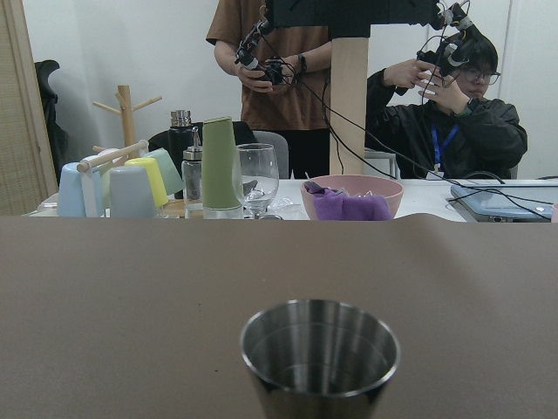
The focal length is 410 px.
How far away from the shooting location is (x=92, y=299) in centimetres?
37.6

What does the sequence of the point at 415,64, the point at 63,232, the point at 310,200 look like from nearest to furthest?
the point at 63,232
the point at 310,200
the point at 415,64

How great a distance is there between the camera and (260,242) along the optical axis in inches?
19.64

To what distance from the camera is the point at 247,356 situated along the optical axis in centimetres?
12.5

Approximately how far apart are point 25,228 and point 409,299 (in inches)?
20.24

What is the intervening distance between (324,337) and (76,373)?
22.0cm

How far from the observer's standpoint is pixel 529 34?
86.63 inches

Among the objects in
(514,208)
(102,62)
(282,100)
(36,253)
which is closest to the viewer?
(36,253)

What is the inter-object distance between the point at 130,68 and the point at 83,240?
2.14 metres

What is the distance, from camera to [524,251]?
45.8 centimetres

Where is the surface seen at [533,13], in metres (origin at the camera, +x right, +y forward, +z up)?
(1.367, 2.169, 1.069)

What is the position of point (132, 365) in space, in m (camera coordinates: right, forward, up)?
(-0.105, 0.287, -0.109)

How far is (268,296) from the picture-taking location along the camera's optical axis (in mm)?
375

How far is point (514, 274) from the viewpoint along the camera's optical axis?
408 millimetres

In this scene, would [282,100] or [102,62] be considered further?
[102,62]

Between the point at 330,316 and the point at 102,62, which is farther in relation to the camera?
the point at 102,62

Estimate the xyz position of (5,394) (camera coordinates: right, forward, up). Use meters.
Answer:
(-0.178, 0.261, -0.119)

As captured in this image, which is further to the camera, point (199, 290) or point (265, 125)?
point (265, 125)

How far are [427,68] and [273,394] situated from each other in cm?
122.3

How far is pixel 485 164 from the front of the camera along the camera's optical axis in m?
1.28

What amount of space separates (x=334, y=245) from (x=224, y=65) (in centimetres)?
122.4

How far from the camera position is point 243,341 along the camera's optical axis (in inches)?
4.97

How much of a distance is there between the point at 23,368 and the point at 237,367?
0.15 m
